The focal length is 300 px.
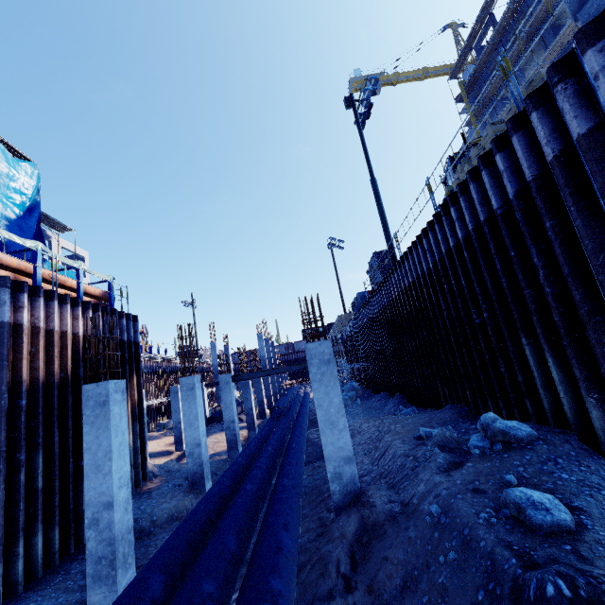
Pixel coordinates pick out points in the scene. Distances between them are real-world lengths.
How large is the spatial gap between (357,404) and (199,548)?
17.1 m

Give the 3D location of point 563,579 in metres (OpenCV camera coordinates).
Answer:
(2.35, 2.48, 2.72)

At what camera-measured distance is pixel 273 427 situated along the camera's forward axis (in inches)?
594

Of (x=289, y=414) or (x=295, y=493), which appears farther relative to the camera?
(x=289, y=414)

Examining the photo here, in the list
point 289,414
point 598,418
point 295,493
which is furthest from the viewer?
point 289,414

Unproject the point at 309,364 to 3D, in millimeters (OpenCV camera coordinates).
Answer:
(156, 1364, 6664)

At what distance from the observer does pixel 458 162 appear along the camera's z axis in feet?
42.6

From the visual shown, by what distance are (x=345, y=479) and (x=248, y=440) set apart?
55.1ft

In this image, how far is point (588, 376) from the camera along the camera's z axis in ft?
16.2

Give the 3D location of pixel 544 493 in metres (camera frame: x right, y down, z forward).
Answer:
(3.18, 2.51, 3.96)

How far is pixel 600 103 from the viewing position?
161 inches

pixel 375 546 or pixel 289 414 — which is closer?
pixel 375 546

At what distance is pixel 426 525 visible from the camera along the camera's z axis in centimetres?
452

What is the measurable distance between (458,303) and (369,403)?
1256 cm

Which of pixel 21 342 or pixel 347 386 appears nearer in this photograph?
pixel 21 342

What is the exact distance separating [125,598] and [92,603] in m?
3.65

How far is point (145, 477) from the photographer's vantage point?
1222cm

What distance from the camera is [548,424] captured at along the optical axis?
20.1ft

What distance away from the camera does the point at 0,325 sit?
7523mm

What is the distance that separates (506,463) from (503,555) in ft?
6.49

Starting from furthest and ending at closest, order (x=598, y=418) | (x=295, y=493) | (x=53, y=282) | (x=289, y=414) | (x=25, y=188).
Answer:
(x=25, y=188) → (x=289, y=414) → (x=53, y=282) → (x=295, y=493) → (x=598, y=418)

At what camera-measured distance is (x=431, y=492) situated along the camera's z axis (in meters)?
4.97

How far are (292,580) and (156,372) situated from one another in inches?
1201
